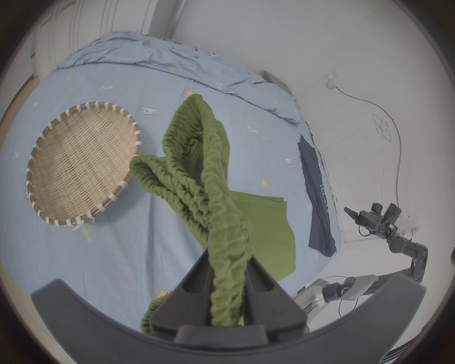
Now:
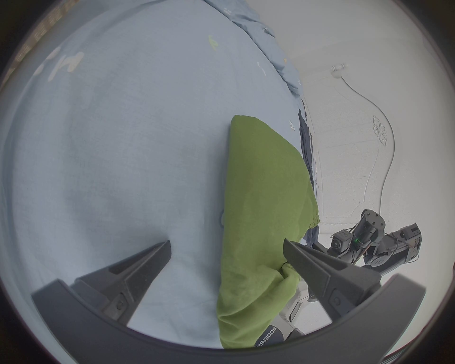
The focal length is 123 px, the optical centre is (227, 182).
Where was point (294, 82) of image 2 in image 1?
[290, 115]
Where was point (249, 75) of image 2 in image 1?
[242, 147]
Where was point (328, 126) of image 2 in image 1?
[334, 140]
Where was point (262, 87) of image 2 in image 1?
[254, 148]
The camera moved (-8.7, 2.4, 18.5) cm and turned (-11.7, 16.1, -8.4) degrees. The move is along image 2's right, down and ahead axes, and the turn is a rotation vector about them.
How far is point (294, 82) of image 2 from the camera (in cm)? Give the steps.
Same point in image 1: (290, 115)
Lens distortion: too large to triangulate
Depth by eye ≈ 52.2 cm
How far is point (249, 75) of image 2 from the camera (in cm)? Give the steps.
Same point in image 1: (242, 147)
Lens distortion: too large to triangulate
Depth by eye ≈ 21.4 cm
